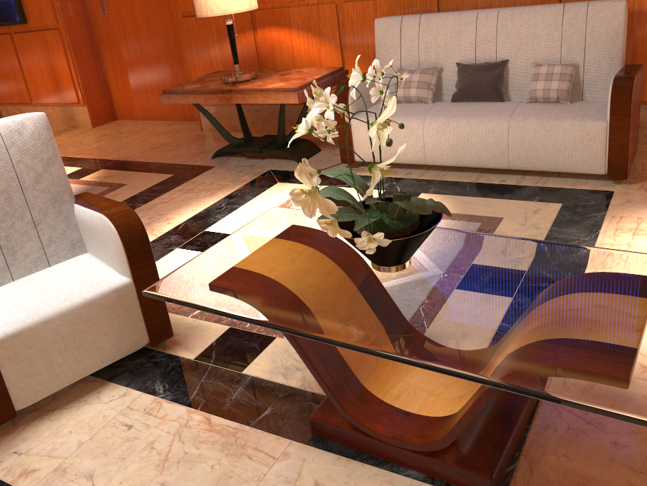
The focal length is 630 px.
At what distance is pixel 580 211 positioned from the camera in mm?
3278

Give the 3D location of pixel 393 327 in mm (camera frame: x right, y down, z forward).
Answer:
(181, 218, 1644)

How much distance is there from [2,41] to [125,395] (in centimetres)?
586

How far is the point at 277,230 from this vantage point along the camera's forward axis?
7.56ft

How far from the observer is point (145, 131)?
245 inches

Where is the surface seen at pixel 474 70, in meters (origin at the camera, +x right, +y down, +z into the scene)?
(0.96, -1.10, 3.98)

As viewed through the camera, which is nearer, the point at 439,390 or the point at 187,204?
the point at 439,390

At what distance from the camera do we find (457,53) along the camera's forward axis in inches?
160

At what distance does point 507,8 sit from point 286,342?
263 cm

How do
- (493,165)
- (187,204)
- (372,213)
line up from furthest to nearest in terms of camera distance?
(187,204)
(493,165)
(372,213)

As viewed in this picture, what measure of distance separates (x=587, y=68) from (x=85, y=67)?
196 inches

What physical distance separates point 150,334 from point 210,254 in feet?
1.80

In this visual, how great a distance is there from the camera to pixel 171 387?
7.75 feet

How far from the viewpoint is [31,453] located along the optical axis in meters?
2.13

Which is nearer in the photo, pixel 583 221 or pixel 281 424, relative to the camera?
pixel 281 424

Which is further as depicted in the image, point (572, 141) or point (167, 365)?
point (572, 141)

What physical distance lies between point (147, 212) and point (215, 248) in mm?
2025

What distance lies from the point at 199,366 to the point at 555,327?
55.2 inches

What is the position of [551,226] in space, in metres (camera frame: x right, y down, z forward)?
(1.14, -0.08, 3.16)

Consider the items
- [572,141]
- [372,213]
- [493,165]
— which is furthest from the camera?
[493,165]

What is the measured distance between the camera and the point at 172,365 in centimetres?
249

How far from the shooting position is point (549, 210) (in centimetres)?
334

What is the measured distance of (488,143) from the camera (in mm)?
3759
